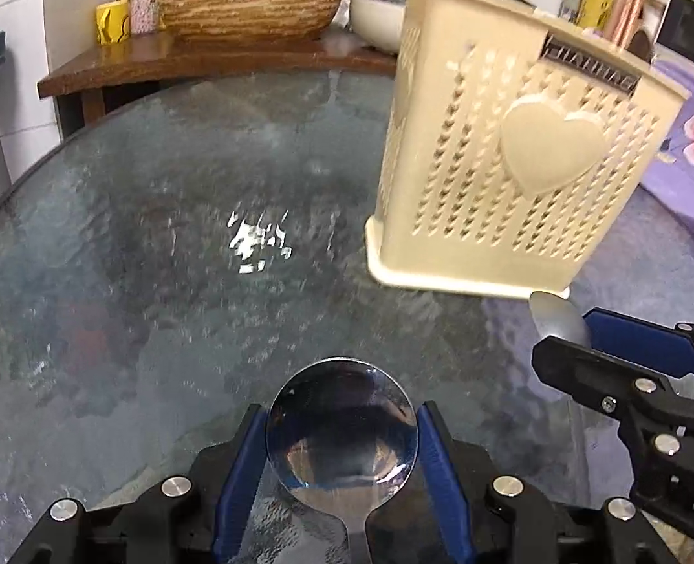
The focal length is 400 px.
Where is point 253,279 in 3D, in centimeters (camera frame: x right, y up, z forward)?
(-5.1, 0.2, 21.1)

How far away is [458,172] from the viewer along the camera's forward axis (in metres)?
0.170

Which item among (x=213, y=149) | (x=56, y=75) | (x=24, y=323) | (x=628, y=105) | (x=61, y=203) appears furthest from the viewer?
(x=56, y=75)

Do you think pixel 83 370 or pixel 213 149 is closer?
pixel 83 370

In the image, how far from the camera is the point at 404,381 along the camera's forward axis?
17.7 cm

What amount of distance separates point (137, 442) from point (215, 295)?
0.284 ft

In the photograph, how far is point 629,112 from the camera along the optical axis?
0.137m

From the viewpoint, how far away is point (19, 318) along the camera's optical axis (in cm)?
16.5

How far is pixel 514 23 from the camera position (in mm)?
117

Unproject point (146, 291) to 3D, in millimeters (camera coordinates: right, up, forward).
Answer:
(-107, -4, 194)

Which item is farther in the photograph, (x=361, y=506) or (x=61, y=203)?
(x=61, y=203)

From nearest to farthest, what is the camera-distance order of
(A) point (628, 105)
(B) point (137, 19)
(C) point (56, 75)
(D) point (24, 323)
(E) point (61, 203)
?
1. (A) point (628, 105)
2. (D) point (24, 323)
3. (E) point (61, 203)
4. (C) point (56, 75)
5. (B) point (137, 19)

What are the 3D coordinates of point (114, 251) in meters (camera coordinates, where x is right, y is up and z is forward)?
(-0.141, 0.021, 0.213)

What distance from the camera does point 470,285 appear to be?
0.221 m

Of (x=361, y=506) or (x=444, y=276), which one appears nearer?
(x=361, y=506)

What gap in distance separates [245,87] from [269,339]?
1.292 feet

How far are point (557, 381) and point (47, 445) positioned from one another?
20.7cm

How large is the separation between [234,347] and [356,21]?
2.442ft

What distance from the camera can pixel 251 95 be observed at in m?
0.430

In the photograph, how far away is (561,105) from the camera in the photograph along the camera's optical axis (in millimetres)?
140

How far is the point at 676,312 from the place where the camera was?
0.255m

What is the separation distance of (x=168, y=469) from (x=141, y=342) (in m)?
0.066

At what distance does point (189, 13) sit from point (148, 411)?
0.702m
